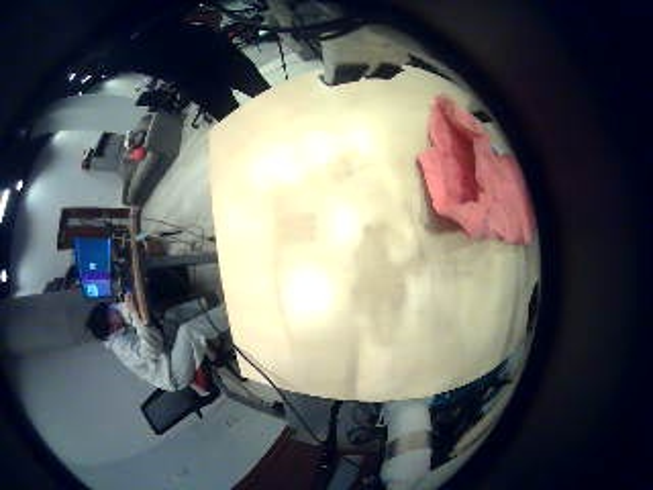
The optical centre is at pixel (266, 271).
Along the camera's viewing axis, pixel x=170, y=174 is 2077 millimetres out.
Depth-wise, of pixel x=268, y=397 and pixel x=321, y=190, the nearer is pixel x=321, y=190.
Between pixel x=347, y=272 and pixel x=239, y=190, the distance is 281 millimetres.
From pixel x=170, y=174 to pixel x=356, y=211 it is 3047 millimetres.
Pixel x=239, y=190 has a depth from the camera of 319 millimetres.
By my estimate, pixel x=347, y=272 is 221 millimetres from the camera.
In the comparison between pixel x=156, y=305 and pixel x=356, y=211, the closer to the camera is pixel x=356, y=211.
